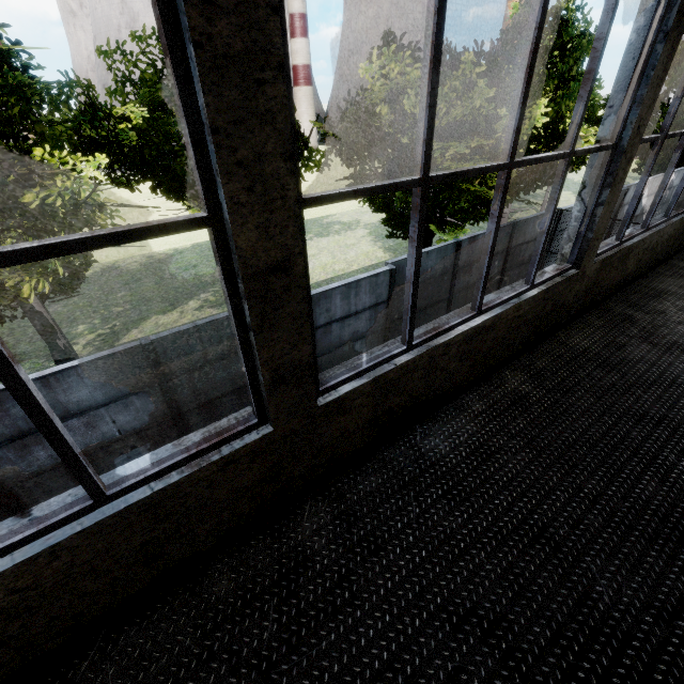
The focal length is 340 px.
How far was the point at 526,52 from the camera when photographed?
222cm

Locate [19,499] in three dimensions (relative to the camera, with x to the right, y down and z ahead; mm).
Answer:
(-5734, 2805, 6086)

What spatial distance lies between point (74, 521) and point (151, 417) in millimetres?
5717

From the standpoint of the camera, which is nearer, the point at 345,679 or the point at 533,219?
the point at 345,679

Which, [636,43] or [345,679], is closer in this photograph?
[345,679]

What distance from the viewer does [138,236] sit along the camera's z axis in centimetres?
137

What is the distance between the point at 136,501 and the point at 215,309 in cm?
1418

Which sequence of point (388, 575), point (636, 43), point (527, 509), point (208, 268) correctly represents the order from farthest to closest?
point (208, 268) > point (636, 43) > point (527, 509) > point (388, 575)

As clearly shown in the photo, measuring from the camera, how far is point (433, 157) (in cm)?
1005

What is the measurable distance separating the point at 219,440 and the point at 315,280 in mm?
15682

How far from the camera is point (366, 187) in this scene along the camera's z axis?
190 centimetres

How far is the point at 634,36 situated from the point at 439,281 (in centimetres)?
754

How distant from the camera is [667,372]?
394cm

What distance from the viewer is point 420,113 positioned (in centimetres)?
197

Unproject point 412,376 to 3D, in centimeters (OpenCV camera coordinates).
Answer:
(60, 30, 295)

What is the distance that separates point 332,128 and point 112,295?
12.8m

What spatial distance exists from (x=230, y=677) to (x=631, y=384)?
14.8 ft

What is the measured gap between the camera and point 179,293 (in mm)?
16594

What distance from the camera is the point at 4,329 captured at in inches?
560

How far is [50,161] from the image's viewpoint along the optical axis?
6852 millimetres

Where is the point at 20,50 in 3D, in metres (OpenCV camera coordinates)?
(-7.65, -6.94, 8.15)

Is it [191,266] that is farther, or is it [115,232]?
[191,266]

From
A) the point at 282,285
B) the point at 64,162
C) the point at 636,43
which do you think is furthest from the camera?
the point at 64,162
